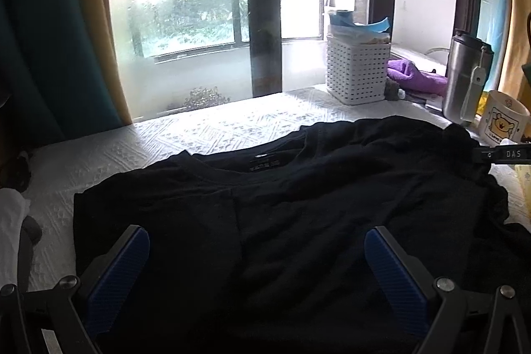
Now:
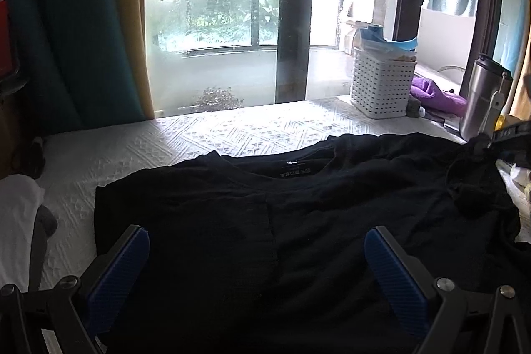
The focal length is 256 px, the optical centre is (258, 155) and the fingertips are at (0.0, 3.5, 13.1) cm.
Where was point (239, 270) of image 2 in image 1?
[204, 265]
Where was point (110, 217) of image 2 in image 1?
[89, 222]
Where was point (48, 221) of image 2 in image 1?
[32, 230]
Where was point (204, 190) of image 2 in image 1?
[174, 190]
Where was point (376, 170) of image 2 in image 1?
[349, 156]
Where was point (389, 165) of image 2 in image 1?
[363, 150]
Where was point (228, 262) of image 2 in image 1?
[195, 257]
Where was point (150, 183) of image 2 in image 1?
[125, 186]
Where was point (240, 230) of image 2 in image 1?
[208, 226]
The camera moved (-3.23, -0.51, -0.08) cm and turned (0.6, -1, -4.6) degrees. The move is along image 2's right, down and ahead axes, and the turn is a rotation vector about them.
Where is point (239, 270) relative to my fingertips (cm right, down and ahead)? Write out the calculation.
In image 1: (204, 265)
Lens distortion: too large to triangulate
Depth ≈ 19.4 cm
Right of the camera ≈ -1.6 cm
Down from the camera ≈ 9.4 cm
From the fingertips = (right, down, depth) − fingertips = (-1.6, 9.4, 19.4) − (0.0, 3.5, 13.1) = (-1.6, 5.9, 6.3) cm
Between the fingers? no
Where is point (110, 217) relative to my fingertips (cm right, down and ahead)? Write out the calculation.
In image 1: (89, 222)
Lens distortion: too large to triangulate
Depth ≈ 21.6 cm
Right of the camera ≈ -14.6 cm
Down from the camera ≈ 6.1 cm
From the fingertips = (right, down, depth) − fingertips = (-14.6, 6.1, 21.6) − (0.0, 3.5, 13.1) = (-14.6, 2.6, 8.5) cm
Between the fingers? no
